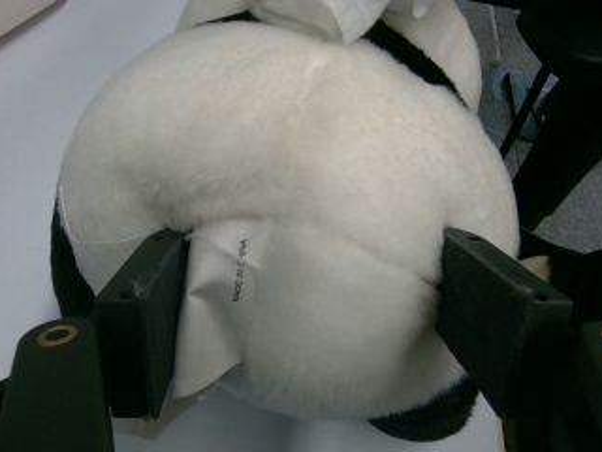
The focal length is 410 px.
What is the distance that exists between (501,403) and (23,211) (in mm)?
217

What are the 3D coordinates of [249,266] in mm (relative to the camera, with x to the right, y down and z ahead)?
(-11, 8, 84)

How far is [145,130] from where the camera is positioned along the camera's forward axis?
10.5 centimetres

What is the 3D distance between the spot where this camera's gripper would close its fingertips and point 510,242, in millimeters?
56

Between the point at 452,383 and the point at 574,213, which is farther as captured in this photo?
the point at 574,213

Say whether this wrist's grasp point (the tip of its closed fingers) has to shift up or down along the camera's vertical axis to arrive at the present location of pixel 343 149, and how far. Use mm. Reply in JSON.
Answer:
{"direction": "up", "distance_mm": 27}

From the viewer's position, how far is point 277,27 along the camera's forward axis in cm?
11.9

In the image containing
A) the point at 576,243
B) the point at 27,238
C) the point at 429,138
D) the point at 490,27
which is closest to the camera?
the point at 429,138

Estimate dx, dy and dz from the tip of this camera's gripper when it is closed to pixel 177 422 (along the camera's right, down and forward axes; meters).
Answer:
(-0.053, 0.073, 0.050)

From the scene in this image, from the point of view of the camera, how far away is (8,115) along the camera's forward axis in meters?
0.22

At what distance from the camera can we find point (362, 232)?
0.274 feet

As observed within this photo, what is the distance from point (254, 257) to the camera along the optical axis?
84mm

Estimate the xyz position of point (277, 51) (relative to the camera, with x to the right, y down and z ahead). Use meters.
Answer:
(-0.007, -0.048, 0.111)

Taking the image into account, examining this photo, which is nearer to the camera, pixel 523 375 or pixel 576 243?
pixel 523 375

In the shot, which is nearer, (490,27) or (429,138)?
(429,138)

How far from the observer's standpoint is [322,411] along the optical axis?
0.303 ft

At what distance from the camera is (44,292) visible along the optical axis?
17.9cm

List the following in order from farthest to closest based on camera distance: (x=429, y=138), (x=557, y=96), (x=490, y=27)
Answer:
1. (x=490, y=27)
2. (x=557, y=96)
3. (x=429, y=138)

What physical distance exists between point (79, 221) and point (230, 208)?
3.9cm

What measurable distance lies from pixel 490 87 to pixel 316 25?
1.44 meters

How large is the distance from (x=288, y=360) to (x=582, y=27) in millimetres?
338

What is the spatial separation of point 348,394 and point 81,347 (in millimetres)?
57

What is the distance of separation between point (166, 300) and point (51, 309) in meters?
0.13

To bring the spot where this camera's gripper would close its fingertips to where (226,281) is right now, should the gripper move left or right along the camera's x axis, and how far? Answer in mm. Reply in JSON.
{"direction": "left", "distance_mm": 18}

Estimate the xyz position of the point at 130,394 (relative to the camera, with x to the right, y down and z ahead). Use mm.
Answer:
(-30, 30, 70)

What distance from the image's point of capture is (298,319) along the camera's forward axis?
3.31 inches

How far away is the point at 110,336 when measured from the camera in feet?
0.22
